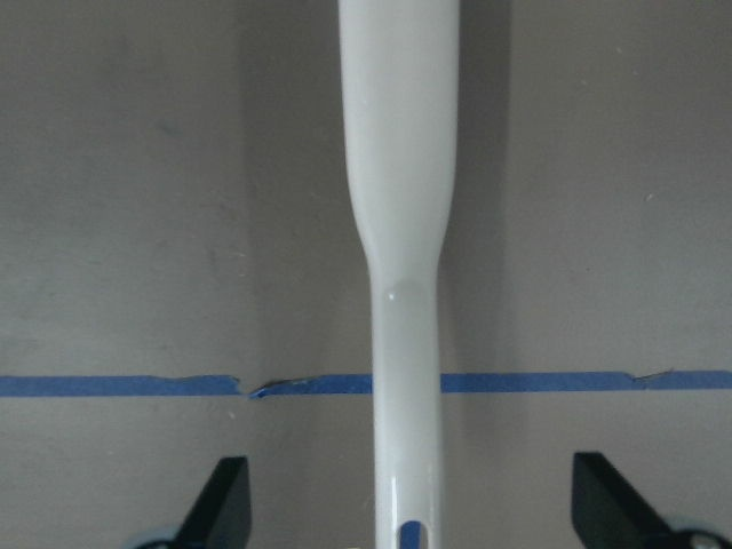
Tell me how far into the scene the spot at pixel (626, 166) sits, measured from the camera. Answer in a sentence.

Its depth is about 23.8 centimeters.

Tell me how far into the scene the spot at pixel (281, 333) sits, measured from the camera. Answer in a sentence.

Its depth is about 24.4 centimeters.

Tell me how far into the scene the spot at pixel (90, 198) sits, measured from the camera. Answer in a sentence.

Its depth is about 22.6 centimeters.

Tell me how far into the scene the spot at pixel (364, 404) sits, measured from the camera. Answer in a sentence.

Its depth is about 25.4 centimeters.

Tell me how far into the scene the spot at pixel (603, 81) sits, measured from the camera. Answer in a sentence.

Its depth is about 22.9 centimeters.

Tell me how far into the scene the spot at pixel (710, 162) sits, measured from the camera. Answer in a sentence.

Its depth is about 24.0 centimeters.

In this picture, how far from the camera is the spot at pixel (435, 447)? Answer in a sentence.

It's about 18.5 centimeters away.

